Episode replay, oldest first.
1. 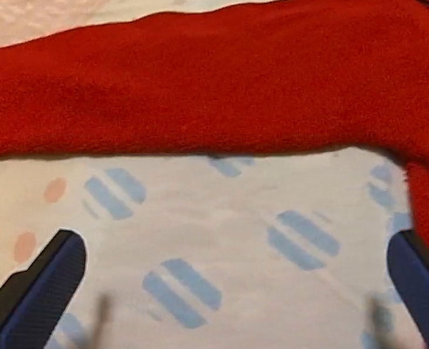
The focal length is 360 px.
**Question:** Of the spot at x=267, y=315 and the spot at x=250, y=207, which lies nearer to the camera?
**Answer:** spot at x=267, y=315

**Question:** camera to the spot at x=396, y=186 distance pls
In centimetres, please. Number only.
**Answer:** 16.0

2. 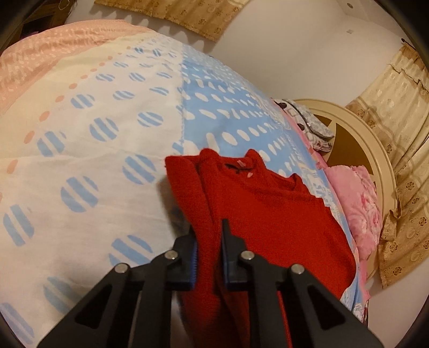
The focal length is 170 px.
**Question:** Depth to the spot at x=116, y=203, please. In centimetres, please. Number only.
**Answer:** 10.2

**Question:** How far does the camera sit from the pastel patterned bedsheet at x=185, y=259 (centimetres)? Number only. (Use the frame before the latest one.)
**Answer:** 14.4

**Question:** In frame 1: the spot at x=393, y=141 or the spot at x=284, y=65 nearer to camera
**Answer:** spot at x=393, y=141

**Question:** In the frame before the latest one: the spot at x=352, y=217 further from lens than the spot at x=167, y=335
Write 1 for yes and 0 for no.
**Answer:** 1

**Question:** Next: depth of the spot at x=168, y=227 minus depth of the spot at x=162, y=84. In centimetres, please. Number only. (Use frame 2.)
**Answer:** -11.1

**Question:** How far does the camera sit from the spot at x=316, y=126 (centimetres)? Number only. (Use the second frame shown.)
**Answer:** 99.0

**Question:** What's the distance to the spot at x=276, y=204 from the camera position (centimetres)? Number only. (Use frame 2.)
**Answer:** 20.0

